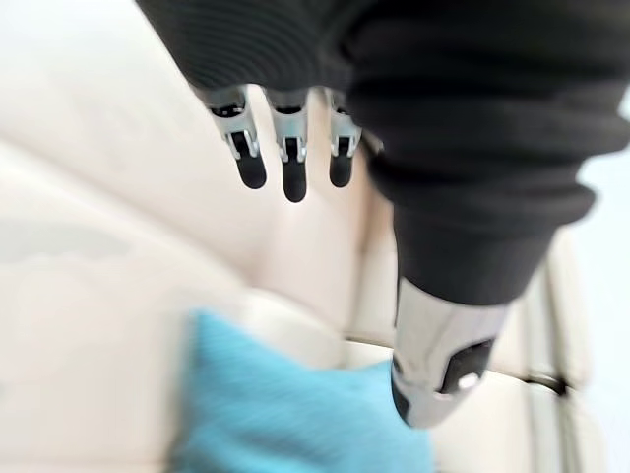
camera-to-pixel column 262, row 421 minus camera-to-pixel column 463, row 324? I need it in centimeters.
Answer:
16.6
How much distance separates the camera from pixel column 549, row 168? I need it in centimeters.
Answer:
5.1
In this picture, how far from the camera is pixel column 484, row 320? I need it in centimeters.
Answer:
6.6
Please report the distance between the lens and pixel column 136, row 255. I need it in centimeters.
Answer:
24.7
dist pixel column 262, row 404 to pixel column 463, row 324? I need it in centimeters.
Answer:
21.7
